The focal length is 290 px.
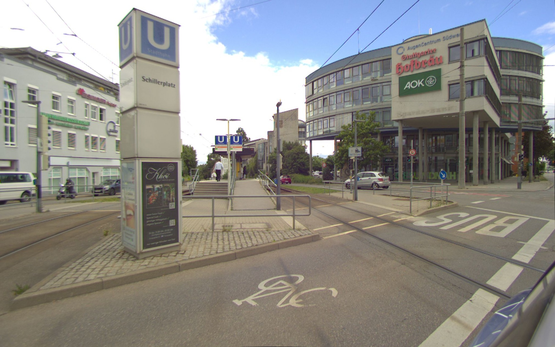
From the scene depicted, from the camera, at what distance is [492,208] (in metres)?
11.2

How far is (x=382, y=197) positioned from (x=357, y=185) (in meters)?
10.8

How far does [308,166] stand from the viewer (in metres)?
58.4

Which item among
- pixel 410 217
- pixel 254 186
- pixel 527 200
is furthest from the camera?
pixel 254 186

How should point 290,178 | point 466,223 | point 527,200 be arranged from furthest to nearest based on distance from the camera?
point 290,178, point 527,200, point 466,223

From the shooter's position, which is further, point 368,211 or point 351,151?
point 351,151

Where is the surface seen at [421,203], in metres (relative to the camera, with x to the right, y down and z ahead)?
(6.54, 1.42, 12.73)

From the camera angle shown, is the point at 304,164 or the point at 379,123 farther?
the point at 304,164

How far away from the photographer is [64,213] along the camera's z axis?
407 inches

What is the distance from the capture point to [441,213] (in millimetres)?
10130

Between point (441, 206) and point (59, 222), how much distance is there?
13115 millimetres

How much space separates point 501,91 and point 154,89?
43.9 metres

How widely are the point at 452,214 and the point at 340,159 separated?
28.2 meters

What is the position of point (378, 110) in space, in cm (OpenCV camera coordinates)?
(1479, -811, 4052)

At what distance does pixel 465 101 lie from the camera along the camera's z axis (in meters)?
24.1

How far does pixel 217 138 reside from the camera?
56.0 ft

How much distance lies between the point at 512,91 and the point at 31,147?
2108 inches

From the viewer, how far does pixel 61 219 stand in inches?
352

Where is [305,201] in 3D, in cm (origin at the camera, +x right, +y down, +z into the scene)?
(162, 154, 1455)

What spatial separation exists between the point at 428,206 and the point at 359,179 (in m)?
14.7

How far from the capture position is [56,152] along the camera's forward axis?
87.5ft

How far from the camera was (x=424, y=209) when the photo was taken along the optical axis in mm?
10312

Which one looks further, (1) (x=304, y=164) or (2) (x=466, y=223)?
(1) (x=304, y=164)
